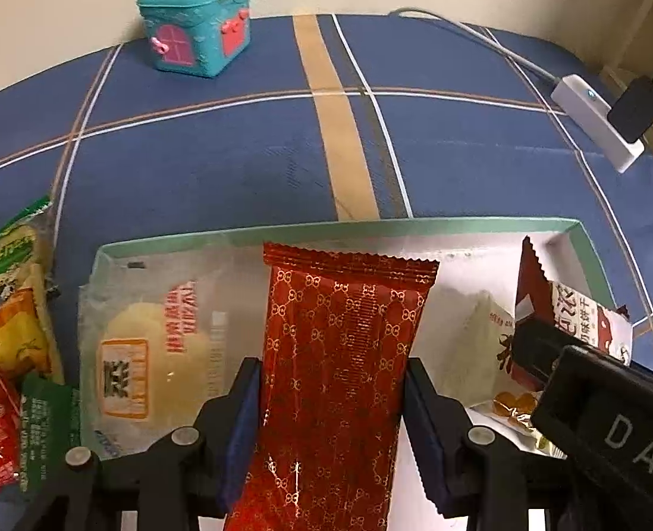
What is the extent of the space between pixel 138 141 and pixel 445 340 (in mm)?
246

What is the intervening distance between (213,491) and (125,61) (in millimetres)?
381

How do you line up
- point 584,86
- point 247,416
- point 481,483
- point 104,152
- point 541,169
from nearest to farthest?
point 481,483 → point 247,416 → point 104,152 → point 541,169 → point 584,86

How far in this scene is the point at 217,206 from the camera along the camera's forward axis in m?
0.214

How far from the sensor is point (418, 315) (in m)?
0.117

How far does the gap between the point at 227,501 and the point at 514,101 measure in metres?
0.373

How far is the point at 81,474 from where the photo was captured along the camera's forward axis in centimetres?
5.7

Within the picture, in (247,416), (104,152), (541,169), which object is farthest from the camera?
(541,169)

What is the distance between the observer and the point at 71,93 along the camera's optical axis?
262 mm

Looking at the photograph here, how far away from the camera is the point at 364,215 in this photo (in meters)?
0.220

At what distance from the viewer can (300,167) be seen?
23.2cm

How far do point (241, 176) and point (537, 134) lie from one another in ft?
0.851

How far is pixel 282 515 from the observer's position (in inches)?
3.81

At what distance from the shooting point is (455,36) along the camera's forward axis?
34.5cm

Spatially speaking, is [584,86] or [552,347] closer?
[552,347]

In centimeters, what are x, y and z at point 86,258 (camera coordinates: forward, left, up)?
(19.1, 14.8, 0.5)

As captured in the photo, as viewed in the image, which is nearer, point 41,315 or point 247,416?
point 247,416

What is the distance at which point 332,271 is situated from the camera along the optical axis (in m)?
0.119

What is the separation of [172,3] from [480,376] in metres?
0.319

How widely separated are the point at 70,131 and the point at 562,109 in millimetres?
478

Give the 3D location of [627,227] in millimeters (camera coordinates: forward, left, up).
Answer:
(245, -270, 36)

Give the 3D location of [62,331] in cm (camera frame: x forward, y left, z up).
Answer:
(17.0, 15.4, -3.7)

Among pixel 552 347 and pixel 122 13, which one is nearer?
pixel 552 347
